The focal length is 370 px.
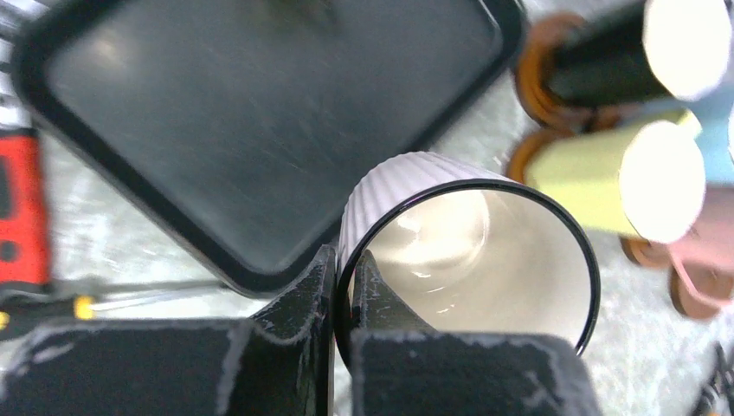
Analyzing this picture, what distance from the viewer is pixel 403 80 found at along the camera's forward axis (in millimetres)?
324

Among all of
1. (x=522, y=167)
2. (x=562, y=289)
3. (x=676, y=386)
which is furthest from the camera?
(x=676, y=386)

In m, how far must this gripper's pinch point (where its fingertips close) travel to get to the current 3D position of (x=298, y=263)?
0.163

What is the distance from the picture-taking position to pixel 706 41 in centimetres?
26.9

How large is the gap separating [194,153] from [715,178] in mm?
428

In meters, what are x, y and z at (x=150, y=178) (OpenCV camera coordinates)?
(-0.157, -0.023, 0.270)

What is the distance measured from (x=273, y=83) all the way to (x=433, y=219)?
189mm

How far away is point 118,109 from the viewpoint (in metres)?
0.260

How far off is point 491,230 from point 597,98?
22.1 centimetres

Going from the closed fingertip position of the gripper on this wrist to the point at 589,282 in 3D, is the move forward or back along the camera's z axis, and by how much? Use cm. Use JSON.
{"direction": "back", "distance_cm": 2.3}

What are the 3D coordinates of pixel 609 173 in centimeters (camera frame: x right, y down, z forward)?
(17.2, -2.6, 26.1)

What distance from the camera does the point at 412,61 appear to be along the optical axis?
0.325 meters

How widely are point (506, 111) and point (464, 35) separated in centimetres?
8.2

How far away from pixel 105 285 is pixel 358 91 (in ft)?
0.798

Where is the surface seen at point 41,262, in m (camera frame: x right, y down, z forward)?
(-0.216, 0.034, 0.246)

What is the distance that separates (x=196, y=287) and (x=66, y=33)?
19.1 cm

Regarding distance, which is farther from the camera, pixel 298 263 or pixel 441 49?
pixel 441 49

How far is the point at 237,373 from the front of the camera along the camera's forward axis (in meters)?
0.032

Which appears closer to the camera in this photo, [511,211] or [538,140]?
[511,211]

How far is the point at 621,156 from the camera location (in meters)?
0.256

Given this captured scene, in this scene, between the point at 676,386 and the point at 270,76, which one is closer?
the point at 270,76

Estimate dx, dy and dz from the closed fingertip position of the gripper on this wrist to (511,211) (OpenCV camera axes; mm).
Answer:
(65, -17, 2)

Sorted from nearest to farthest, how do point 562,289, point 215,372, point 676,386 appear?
point 215,372, point 562,289, point 676,386

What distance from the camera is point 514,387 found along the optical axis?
0.101 feet

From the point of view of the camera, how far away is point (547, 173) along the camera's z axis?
1.060 ft

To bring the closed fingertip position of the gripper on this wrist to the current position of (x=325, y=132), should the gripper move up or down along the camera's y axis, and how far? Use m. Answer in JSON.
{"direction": "up", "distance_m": 0.081}

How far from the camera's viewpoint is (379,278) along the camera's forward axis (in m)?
0.107
